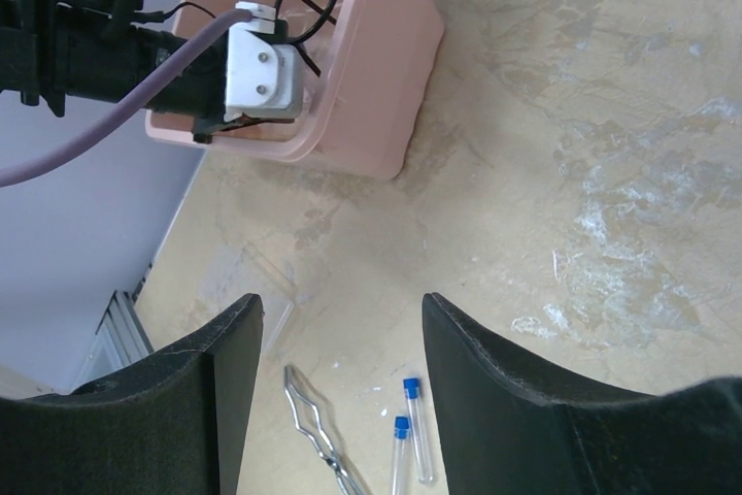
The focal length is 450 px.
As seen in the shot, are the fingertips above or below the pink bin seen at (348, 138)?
below
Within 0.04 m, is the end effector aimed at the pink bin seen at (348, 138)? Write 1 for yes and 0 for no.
0
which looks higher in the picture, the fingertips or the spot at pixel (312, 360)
the fingertips
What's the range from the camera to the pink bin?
0.355 m
